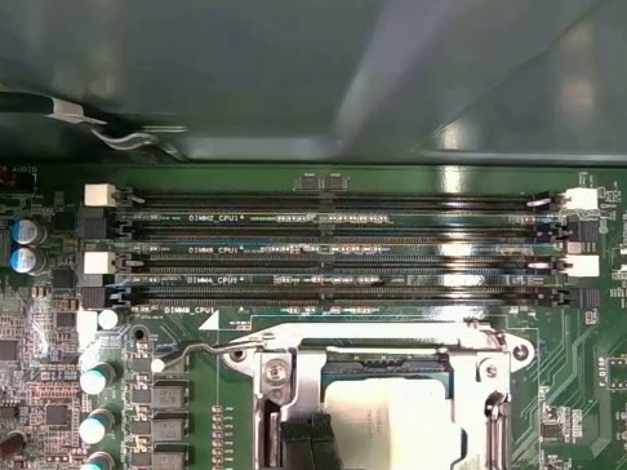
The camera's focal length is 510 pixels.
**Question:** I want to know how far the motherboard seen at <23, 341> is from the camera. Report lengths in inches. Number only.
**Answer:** 6.2

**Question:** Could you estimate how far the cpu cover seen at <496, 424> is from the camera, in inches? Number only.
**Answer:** 6.6

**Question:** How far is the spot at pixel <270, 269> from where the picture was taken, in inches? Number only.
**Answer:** 6.6

